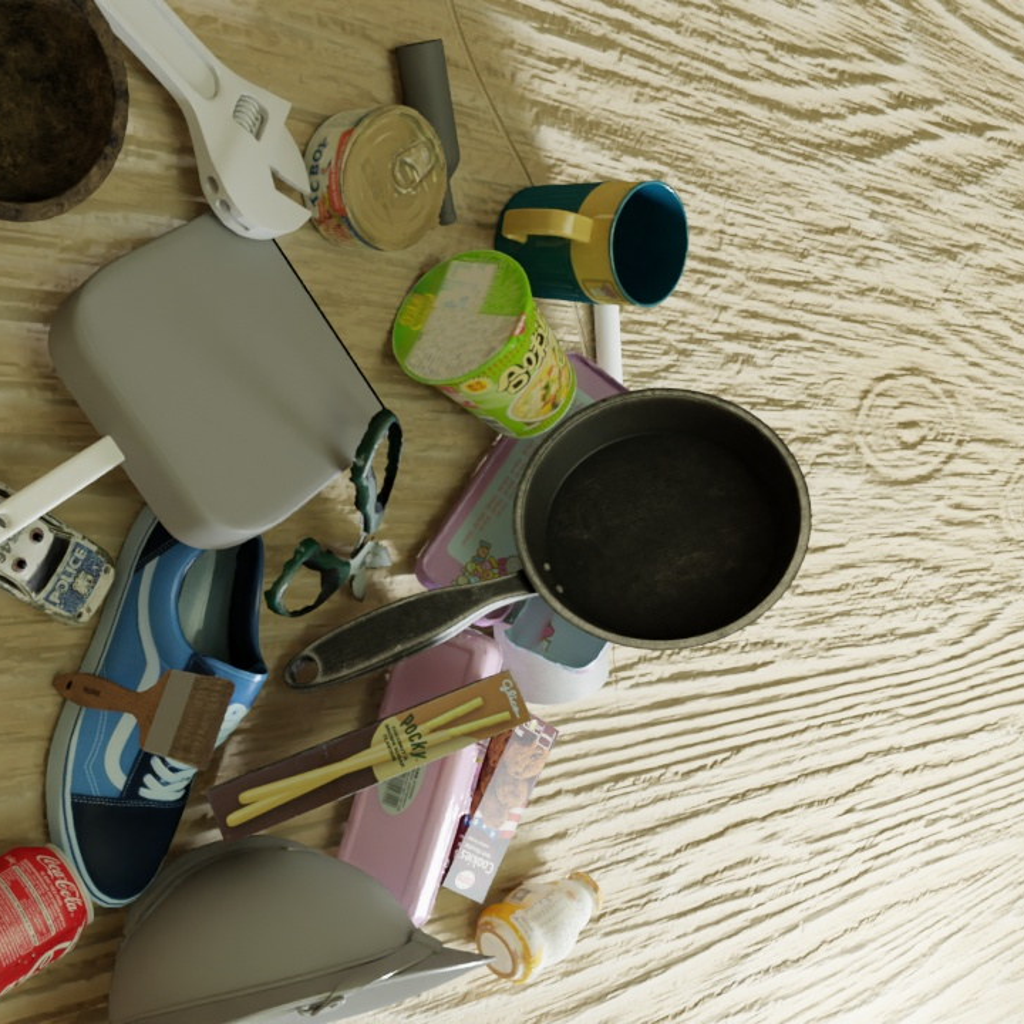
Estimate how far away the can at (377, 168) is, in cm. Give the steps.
Edges: (381, 105), (381, 251)
Physical span: about 8.9 cm
Span in pixels = 251 - 105 = 146 px
Focal length: about 1310 px
Depth = focal length * physical span / span in pixels = 1310 * 8.9 / 146 = 79.9 cm
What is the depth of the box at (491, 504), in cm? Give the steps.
Edges: (571, 353), (432, 588)
Physical span: about 19.2 cm
Span in pixels = sqrt((571 - 432)^2 + (588 - 353)^2) = 273 px
Depth = focal length * physical span / span in pixels = 1310 * 19.2 / 273 = 92.1 cm
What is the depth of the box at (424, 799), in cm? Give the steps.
Edges: (475, 629), (396, 900)
Physical span: about 19.6 cm
Span in pixels = sqrt((475 - 396)^2 + (900 - 629)^2) = 282 px
Depth = focal length * physical span / span in pixels = 1310 * 19.6 / 282 = 91.0 cm
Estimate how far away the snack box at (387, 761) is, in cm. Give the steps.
Edges: (216, 816), (521, 695)
Physical span: about 19.6 cm
Span in pixels = sqrt((521 - 216)^2 + (816 - 695)^2) = 328 px
Depth = focal length * physical span / span in pixels = 1310 * 19.6 / 328 = 78.3 cm
